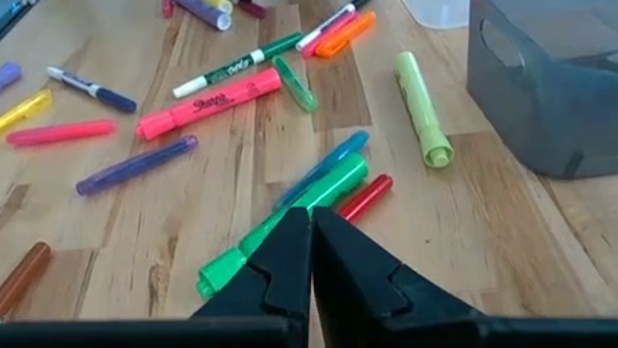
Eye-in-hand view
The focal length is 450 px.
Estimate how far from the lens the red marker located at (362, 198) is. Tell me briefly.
The red marker located at (362, 198) sits about 26.8 cm away.
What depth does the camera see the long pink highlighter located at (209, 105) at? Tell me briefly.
About 34.2 cm from the camera.
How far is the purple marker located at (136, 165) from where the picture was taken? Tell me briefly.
Estimated at 30.6 cm.
